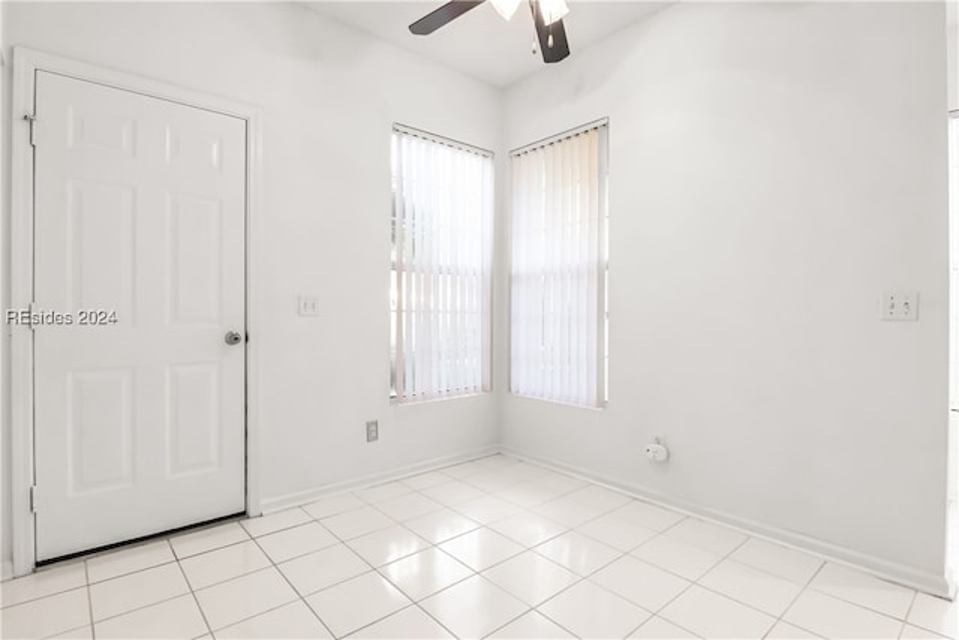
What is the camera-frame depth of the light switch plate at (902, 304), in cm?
200.6
